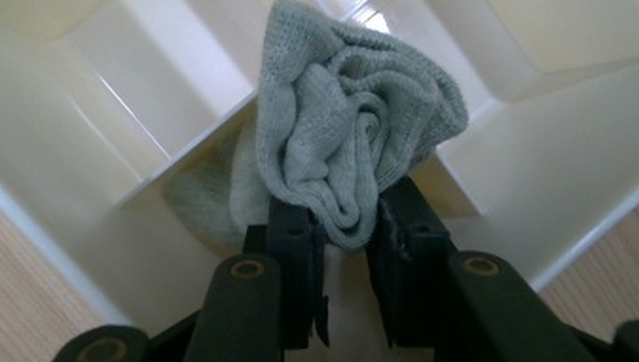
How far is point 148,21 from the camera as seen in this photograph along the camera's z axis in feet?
0.427

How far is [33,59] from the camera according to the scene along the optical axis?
109mm

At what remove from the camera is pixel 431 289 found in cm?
7.4

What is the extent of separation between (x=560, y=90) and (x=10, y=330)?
0.652 feet

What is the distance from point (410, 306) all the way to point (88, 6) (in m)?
0.126

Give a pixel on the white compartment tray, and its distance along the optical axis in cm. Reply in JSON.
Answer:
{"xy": [23, 105], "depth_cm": 8.6}

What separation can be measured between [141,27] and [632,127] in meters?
0.139

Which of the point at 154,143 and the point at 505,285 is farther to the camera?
the point at 154,143

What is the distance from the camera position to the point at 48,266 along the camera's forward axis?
5.34 inches

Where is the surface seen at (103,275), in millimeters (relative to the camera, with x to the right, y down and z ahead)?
(-37, 16, 69)

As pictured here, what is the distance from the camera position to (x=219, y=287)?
63 mm

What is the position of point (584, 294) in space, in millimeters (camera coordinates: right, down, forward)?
(102, 44, 163)

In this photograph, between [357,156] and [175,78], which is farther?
[175,78]

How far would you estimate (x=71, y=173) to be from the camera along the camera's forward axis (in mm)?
87

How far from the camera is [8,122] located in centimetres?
7.5

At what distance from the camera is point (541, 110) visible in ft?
0.440

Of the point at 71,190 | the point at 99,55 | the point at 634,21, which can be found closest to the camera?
the point at 71,190

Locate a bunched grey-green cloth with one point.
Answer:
(357, 126)
